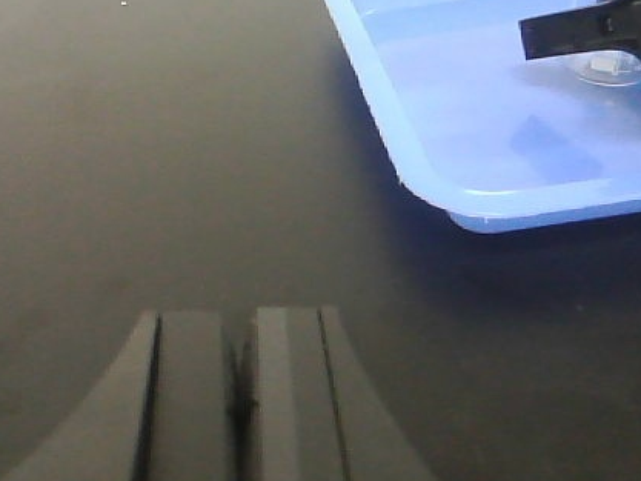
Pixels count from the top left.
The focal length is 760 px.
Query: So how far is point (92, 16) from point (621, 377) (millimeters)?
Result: 416 millimeters
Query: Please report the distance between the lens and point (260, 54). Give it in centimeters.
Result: 45.1 centimeters
